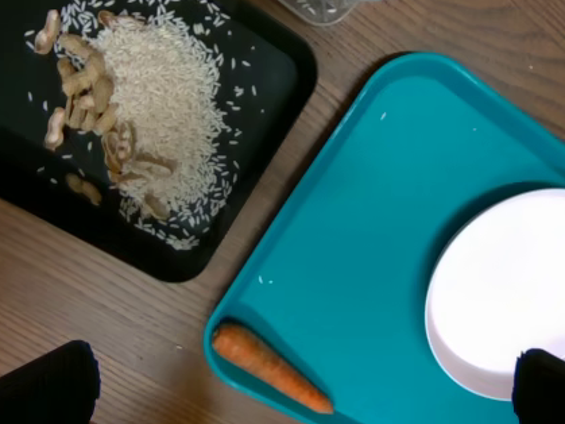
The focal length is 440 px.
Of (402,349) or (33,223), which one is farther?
(402,349)

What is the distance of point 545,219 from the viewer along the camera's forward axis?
1.111ft

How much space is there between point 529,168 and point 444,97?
9.0cm

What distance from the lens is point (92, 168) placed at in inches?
12.68

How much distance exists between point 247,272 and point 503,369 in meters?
0.24

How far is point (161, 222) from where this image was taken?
33.4cm

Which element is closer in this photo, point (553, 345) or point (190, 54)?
point (190, 54)

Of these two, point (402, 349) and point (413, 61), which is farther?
point (402, 349)

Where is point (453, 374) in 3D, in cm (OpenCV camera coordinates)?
(14.4, 13.7, 35.9)

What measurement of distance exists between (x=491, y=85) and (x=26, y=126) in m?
0.34

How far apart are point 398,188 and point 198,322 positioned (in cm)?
19.2

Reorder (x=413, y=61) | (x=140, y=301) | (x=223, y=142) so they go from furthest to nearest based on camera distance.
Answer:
(x=140, y=301) > (x=223, y=142) > (x=413, y=61)

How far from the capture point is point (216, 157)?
12.66 inches

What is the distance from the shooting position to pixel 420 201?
336 mm

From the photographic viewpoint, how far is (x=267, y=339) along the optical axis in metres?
0.36

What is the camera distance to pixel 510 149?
32.6 cm

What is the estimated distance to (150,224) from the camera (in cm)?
33.4

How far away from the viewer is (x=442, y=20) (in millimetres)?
304

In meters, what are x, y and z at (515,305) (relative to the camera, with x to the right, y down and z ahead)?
(0.198, 0.080, 0.360)

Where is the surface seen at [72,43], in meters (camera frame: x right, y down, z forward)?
(-0.141, -0.112, 0.300)

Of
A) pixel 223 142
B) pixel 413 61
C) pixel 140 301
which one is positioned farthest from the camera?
pixel 140 301

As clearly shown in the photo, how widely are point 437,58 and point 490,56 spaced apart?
50mm

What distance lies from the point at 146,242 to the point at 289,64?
0.553 feet
